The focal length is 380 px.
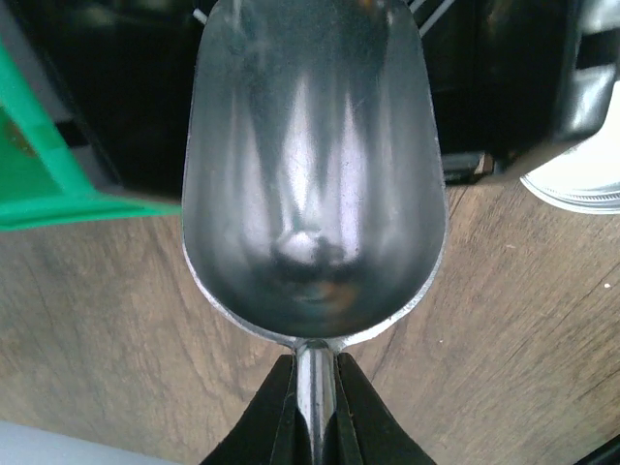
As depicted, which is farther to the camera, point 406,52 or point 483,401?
point 483,401

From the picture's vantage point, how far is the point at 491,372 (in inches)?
9.96

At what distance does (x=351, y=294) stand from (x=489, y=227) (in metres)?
0.12

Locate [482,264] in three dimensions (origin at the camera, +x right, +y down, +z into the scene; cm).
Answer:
(8.8, 1.5, 19.7)

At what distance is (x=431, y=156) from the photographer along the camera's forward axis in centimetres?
9.2

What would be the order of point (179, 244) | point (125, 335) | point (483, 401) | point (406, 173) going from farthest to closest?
point (125, 335) > point (483, 401) > point (179, 244) > point (406, 173)

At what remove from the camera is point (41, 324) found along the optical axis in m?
0.31

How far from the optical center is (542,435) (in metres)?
0.29

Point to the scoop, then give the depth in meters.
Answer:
(310, 193), 0.095 meters

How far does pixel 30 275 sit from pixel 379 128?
28.7cm

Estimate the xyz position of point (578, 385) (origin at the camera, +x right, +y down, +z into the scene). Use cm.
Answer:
(17.5, 9.8, 24.7)

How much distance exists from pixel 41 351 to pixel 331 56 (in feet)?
1.25

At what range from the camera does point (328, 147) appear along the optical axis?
0.318ft

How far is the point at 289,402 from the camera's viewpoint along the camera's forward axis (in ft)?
0.22

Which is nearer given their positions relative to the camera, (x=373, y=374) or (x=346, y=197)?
(x=346, y=197)

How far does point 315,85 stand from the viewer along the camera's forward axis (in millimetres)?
99

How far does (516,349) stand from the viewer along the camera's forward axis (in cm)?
23.4

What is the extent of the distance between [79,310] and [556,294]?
323 millimetres
